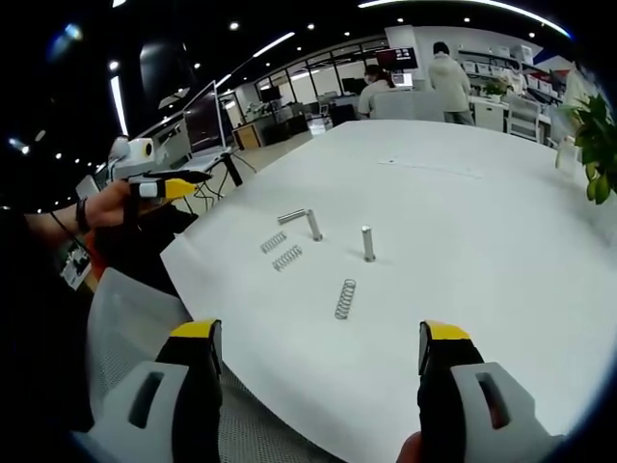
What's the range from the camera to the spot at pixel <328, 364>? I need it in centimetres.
19.3

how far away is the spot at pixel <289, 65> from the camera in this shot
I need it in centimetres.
446.3

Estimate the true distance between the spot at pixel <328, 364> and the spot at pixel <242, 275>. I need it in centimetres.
21.5

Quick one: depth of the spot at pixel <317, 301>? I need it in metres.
0.261

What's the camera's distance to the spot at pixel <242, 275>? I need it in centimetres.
33.7

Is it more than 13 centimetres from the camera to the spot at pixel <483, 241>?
Yes

